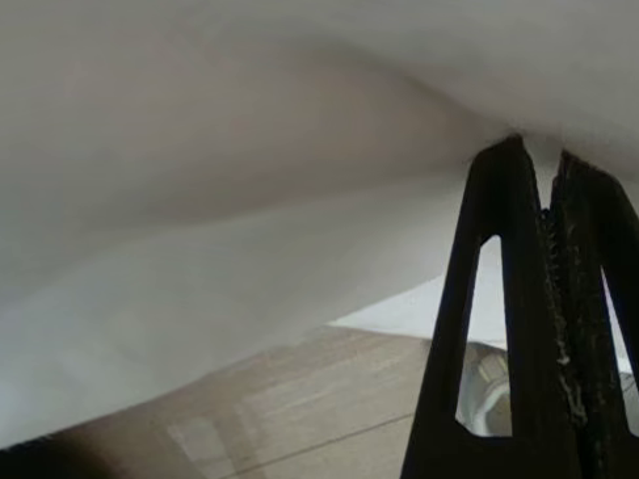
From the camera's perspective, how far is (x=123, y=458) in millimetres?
728

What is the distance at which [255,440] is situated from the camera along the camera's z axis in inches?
28.60

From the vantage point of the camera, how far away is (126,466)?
28.80 inches

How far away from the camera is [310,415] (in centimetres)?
72.0

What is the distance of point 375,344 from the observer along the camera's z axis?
69.6cm

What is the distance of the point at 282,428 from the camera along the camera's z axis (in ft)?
2.372

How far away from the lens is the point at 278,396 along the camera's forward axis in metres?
0.713

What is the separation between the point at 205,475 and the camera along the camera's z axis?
0.738m

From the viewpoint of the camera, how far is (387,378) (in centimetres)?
71.0
